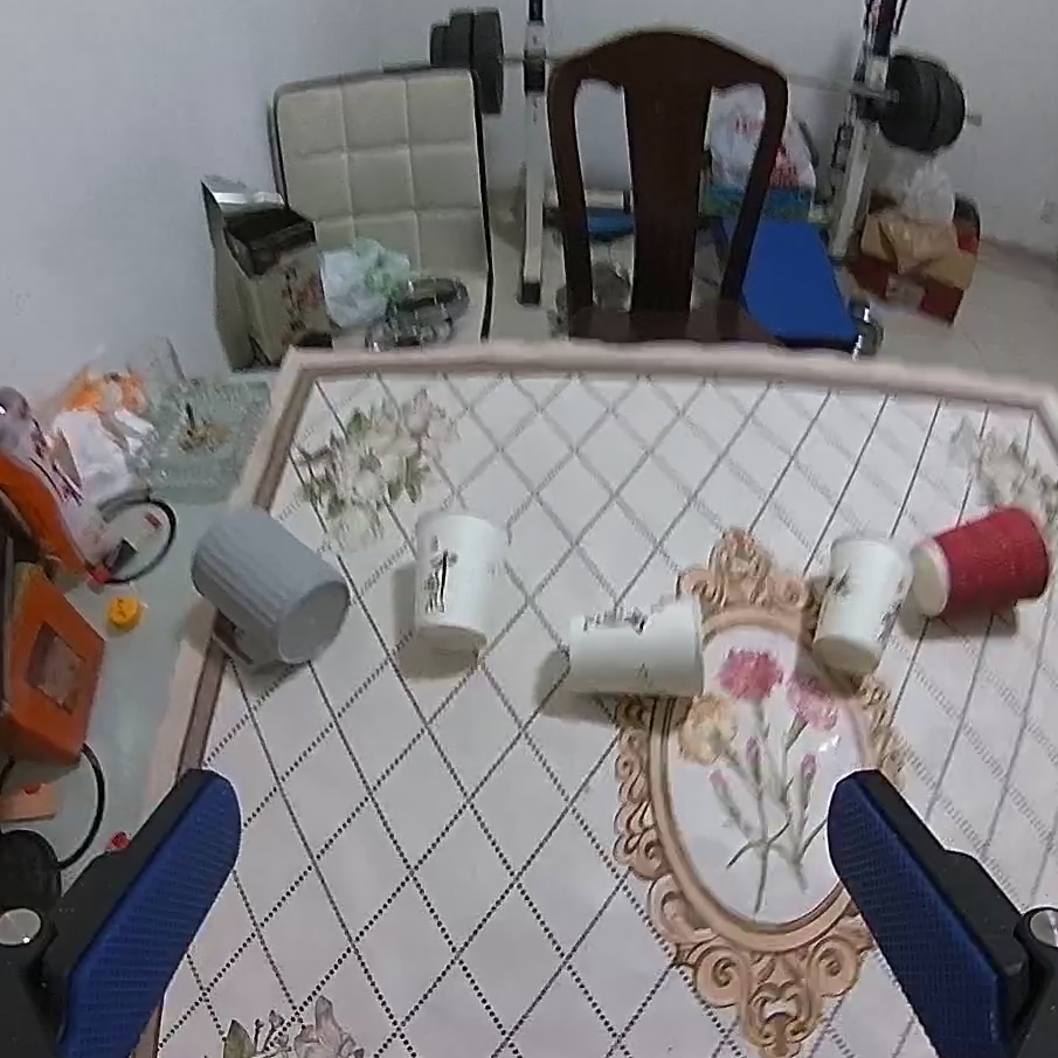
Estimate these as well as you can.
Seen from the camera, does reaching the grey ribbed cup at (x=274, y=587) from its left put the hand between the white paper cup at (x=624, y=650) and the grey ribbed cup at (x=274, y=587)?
no
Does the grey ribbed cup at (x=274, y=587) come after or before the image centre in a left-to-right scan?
before
